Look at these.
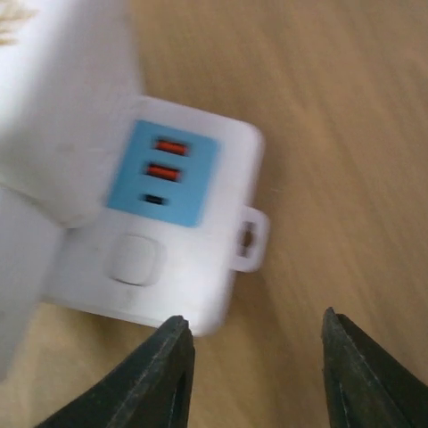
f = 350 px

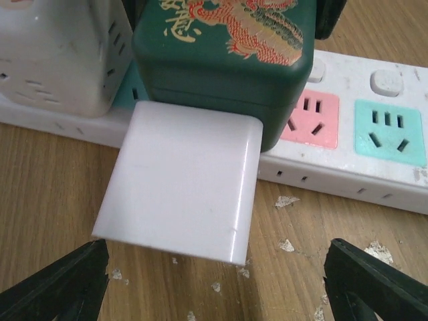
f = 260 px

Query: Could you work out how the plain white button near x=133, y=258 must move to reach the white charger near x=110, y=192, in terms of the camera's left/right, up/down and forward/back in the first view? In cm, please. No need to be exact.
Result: left: 1 centimeter / up: 2 centimeters / forward: 0 centimeters
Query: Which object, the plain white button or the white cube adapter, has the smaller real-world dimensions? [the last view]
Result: the plain white button
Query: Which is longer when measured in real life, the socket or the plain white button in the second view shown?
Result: the socket
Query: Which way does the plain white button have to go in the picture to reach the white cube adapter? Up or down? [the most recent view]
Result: down
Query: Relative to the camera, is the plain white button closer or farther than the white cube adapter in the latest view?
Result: farther
